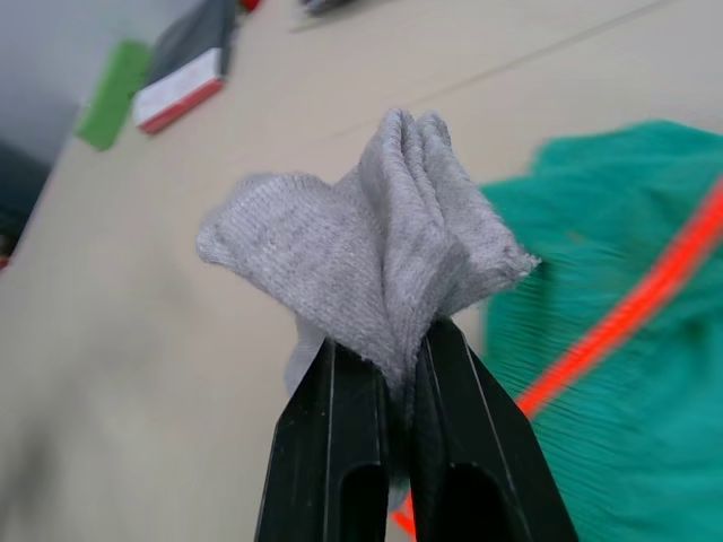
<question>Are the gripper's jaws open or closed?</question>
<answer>Closed on the fabric.</answer>
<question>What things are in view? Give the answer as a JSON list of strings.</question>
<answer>["grey knitted fabric item", "black gripper jaws", "teal green cloth with a bright orange-red stripe", "bright green object", "dark grey, white and red object", "pale tabletop"]</answer>
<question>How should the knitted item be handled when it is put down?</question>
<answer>Lower it gently, then release it.</answer>
<question>Find the depth of the surface at (x=704, y=128).</question>
<answer>18.1 cm</answer>
<question>The socks @ (x=374, y=271) — depth?</question>
<answer>7.2 cm</answer>
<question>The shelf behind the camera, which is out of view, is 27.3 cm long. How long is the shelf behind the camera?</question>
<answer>27.3 cm</answer>
